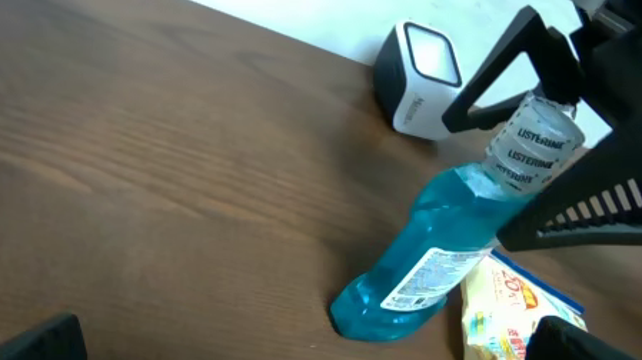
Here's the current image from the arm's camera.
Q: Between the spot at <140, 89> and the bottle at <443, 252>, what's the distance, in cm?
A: 28.7 centimeters
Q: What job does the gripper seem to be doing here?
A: It seems to be picking up or putting down a teal Listerine bottle by its cap.
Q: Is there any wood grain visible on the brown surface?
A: Yes, streaks of wood grain run across the brown surface.
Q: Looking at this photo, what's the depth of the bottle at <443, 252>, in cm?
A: 23.6 centimeters
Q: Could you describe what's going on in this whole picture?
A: A black gripper is around the white-wrapped cap of a teal Listerine bottle, which is tilted over a brown wood-grain surface. Nearby are a small white and black boxy object and a colourful packet with a blue edge. A pale area fills part of the top of the view.
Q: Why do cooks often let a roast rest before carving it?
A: Resting helps the meat hold on to more of its juices when it is sliced.
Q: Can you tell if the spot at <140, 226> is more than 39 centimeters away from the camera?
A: Nope
